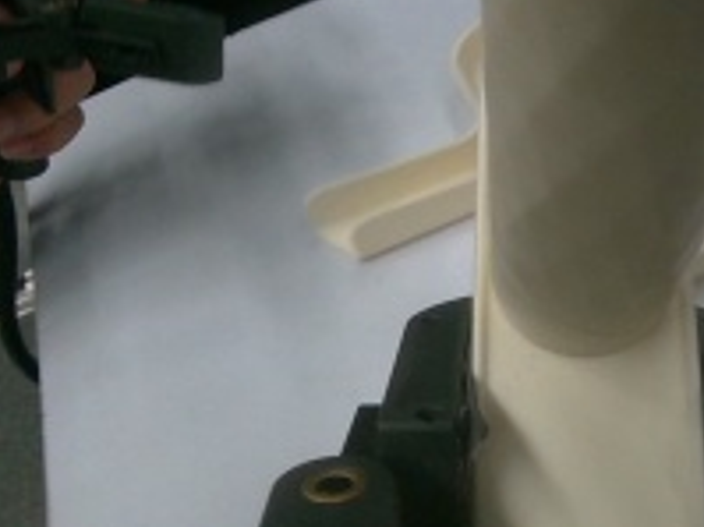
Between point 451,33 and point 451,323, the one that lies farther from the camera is point 451,33.
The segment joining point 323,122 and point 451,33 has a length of 3.2 inches.
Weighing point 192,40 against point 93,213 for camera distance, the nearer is point 192,40.
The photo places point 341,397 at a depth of 11.1 inches.
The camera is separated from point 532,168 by 2.4 inches.
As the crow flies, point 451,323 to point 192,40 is 7.2 inches.
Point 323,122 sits 15.3 inches from the camera.
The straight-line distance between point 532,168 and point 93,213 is 14.4 inches.
